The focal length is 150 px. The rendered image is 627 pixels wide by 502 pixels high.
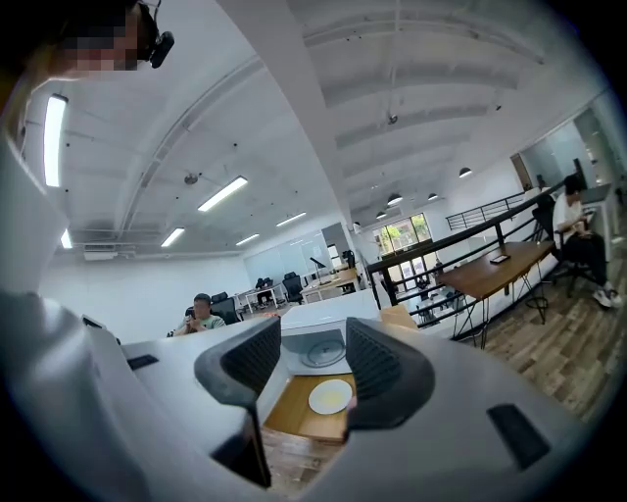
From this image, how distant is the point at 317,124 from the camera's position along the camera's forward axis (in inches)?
35.67

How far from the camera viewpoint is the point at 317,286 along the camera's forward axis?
2487 millimetres

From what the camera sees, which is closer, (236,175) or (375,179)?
(236,175)

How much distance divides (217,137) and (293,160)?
1.665m

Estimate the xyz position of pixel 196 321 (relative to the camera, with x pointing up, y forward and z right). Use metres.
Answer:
(-0.708, 1.128, -1.140)

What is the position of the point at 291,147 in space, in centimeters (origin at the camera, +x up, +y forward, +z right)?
(209.5, 273.2, -47.5)

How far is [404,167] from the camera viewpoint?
397.9 centimetres

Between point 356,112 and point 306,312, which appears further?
point 356,112

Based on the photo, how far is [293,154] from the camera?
115.74 inches

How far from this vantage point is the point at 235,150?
2334 millimetres

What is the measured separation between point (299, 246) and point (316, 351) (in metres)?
5.163

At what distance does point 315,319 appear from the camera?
1.760 feet

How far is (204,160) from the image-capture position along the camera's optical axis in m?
2.208

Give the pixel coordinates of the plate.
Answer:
(330, 397)

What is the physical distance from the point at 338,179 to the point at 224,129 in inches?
81.98

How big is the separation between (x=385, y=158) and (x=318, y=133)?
350.6 centimetres

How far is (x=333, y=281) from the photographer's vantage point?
246.4 centimetres

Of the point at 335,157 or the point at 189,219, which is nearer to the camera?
the point at 335,157
